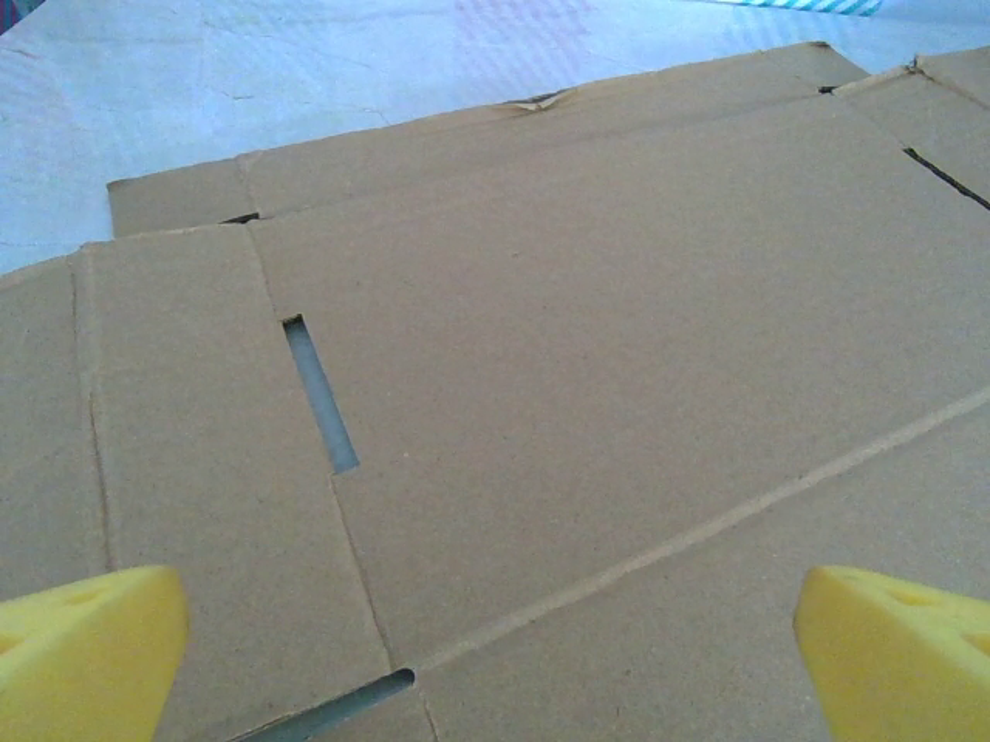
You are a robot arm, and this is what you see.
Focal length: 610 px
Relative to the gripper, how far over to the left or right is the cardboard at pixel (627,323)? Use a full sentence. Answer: The TCP must translate sideways to align with the cardboard at pixel (627,323), by 4.7 centimeters right.
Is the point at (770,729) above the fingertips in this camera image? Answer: No.
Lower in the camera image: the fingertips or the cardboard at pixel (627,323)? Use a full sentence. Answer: The fingertips are lower in the camera image.
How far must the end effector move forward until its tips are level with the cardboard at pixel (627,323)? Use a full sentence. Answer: Only counting the approach direction, the cardboard at pixel (627,323) is forward of the fingertip plane by 12.2 centimeters.
